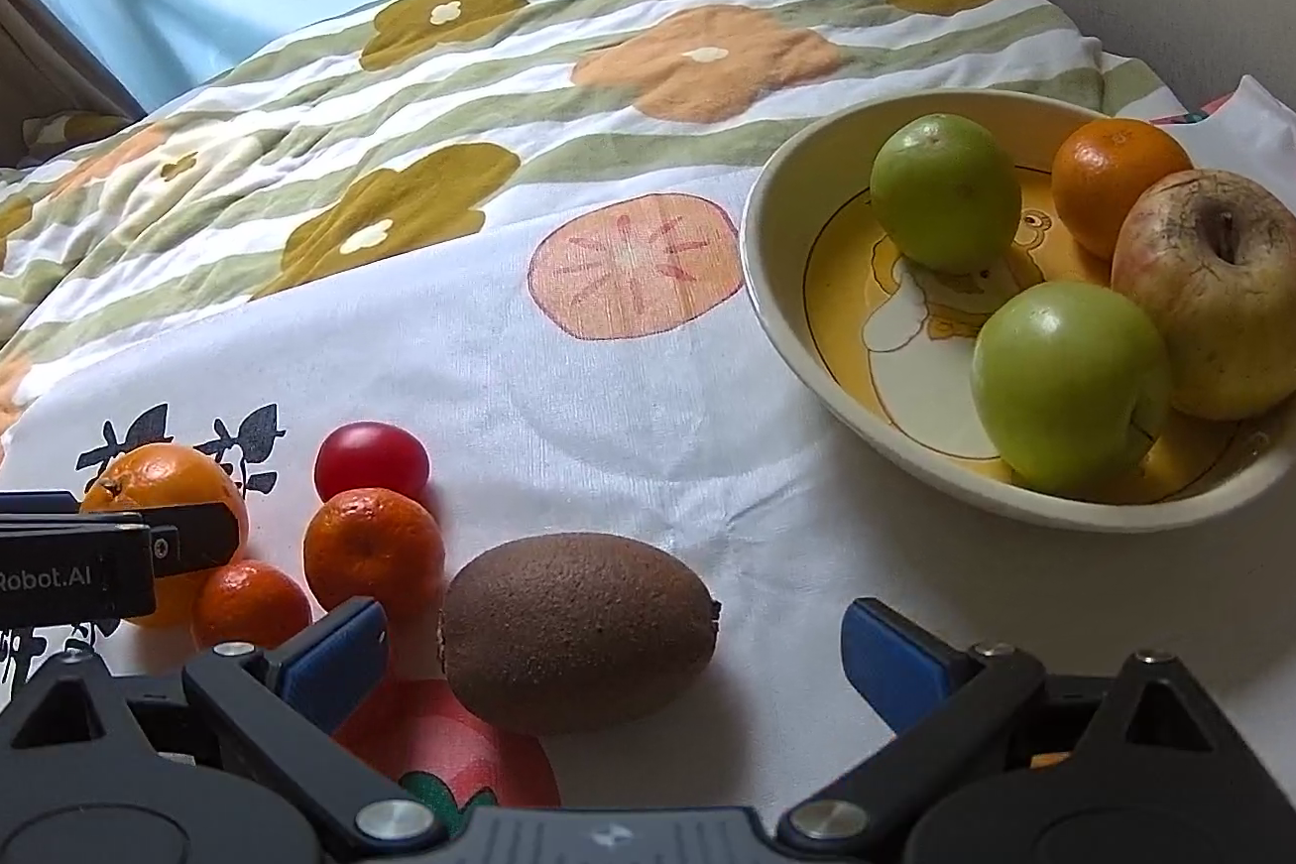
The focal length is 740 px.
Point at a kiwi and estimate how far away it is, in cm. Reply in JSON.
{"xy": [562, 633], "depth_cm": 15.6}
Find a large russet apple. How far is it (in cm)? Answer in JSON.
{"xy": [1213, 257], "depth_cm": 14.2}
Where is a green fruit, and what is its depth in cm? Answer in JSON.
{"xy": [943, 185], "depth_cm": 20.5}
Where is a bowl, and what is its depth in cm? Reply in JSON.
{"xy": [877, 332], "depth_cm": 22.3}
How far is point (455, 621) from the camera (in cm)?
16.6
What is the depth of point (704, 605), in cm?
16.3
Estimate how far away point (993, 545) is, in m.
0.18
